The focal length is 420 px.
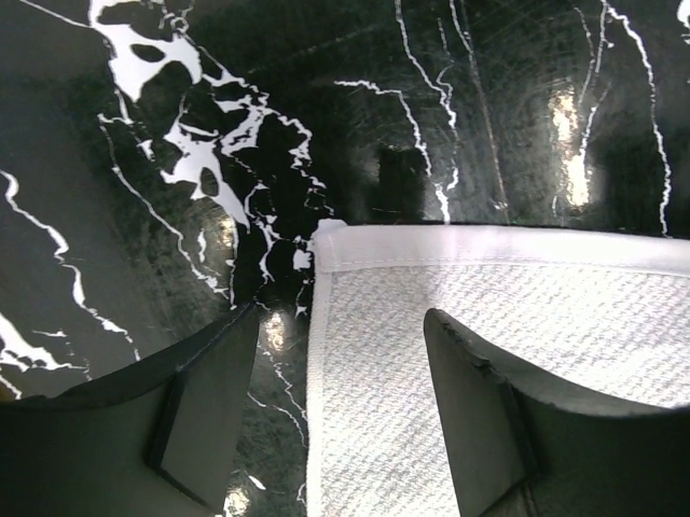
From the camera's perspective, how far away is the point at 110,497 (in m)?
0.063

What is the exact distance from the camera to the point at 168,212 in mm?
145

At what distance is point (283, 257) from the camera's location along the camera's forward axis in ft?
0.501

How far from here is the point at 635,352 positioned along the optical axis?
0.168m

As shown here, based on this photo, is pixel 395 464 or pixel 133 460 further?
pixel 395 464

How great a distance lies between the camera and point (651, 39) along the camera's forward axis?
13.4cm

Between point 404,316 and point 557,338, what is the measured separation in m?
0.063

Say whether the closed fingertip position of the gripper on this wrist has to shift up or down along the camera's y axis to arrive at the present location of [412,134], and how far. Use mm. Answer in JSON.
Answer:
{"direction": "up", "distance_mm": 62}

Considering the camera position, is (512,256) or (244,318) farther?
(512,256)

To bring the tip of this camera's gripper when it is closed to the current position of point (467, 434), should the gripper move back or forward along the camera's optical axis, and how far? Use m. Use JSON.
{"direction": "back", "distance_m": 0.052}

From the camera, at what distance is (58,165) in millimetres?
139

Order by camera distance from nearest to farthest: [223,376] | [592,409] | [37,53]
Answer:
[592,409]
[223,376]
[37,53]

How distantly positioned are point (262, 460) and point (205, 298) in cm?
7.9

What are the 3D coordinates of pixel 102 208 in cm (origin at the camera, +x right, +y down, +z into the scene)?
(-8.4, -1.9, 14.4)

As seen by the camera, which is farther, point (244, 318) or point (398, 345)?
point (398, 345)

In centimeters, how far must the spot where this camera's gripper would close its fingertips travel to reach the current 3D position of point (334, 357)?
2.6

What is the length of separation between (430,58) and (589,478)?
0.400ft

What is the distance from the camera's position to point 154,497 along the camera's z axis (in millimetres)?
75

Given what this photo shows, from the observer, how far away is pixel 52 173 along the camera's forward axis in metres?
0.139

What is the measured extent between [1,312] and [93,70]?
0.096m

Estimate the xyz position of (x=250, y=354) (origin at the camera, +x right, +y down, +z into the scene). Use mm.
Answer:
(-31, 30, 138)

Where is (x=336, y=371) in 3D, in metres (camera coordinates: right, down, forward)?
(-0.004, 0.044, 0.169)

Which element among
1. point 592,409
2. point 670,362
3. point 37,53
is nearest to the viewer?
point 592,409

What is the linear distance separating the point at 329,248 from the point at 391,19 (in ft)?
0.251

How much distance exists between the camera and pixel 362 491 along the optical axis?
0.186 metres

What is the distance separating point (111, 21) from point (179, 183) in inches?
2.02

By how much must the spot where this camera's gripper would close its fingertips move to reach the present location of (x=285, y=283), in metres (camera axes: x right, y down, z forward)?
(-0.021, -0.011, 0.007)
